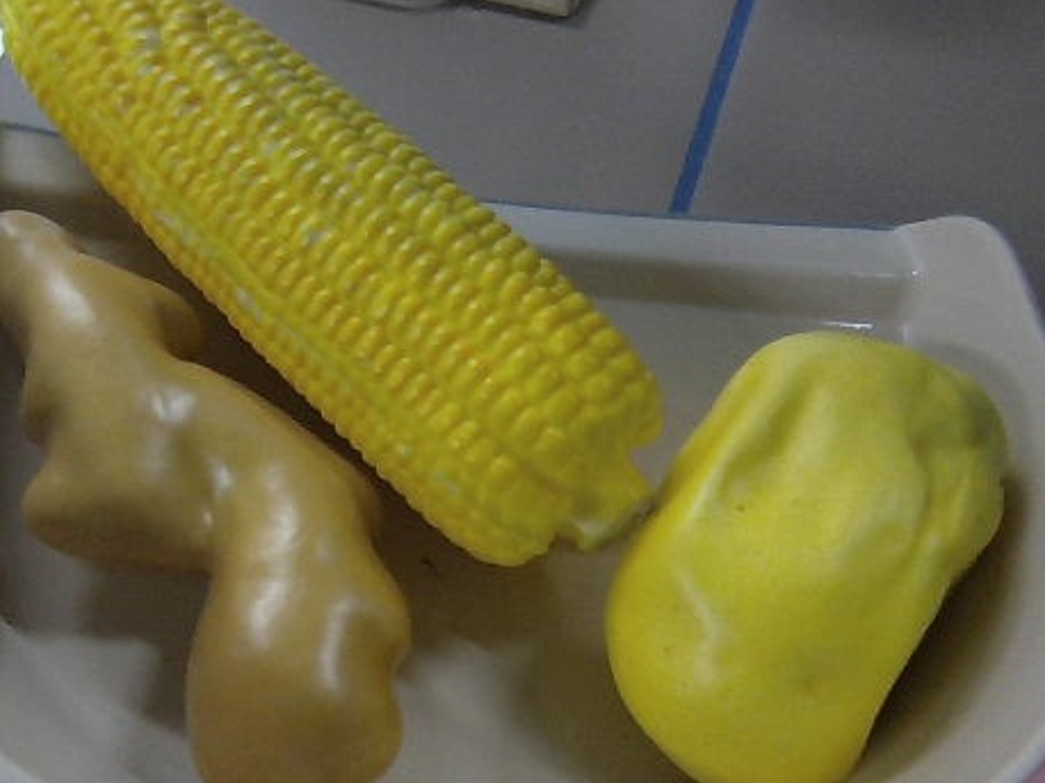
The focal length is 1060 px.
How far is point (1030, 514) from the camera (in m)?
0.194
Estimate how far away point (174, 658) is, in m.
0.196
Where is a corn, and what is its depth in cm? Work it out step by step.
Pixel: (420, 325)
Edge pixels: (226, 316), (403, 139)
Apparent span = √((403 − 226)² + (316 − 139)²) = 250 px
Real span ≈ 4.4 cm
Distance from the camera = focal length × real span ÷ apparent span = 1060 × 4.4 ÷ 250 = 18.7 cm
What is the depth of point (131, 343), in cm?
19.0
